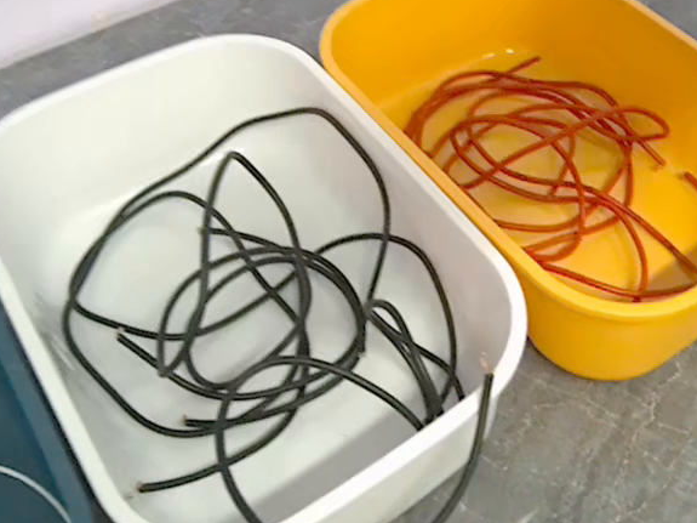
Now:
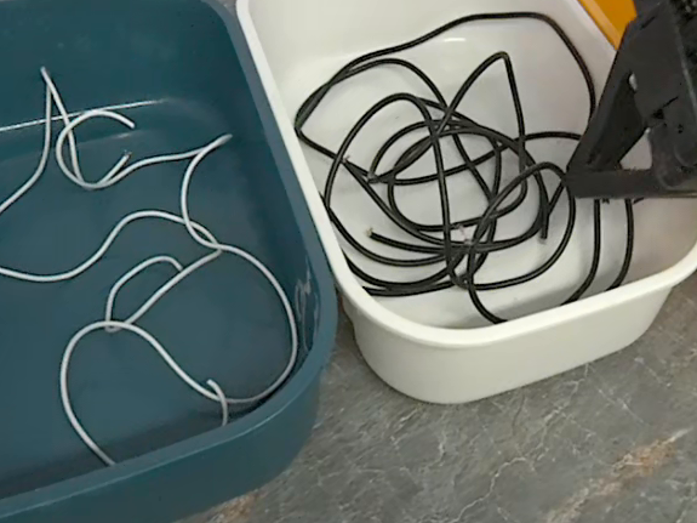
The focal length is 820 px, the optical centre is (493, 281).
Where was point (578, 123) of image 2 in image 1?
[375, 218]
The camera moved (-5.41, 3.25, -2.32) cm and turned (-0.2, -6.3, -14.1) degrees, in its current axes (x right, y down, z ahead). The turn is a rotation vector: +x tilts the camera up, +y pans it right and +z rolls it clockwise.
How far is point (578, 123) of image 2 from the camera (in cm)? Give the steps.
In image 1: (375, 218)
Lens distortion: small, but non-square pixels can throw off triangulation
Depth by eye ≈ 42.7 cm
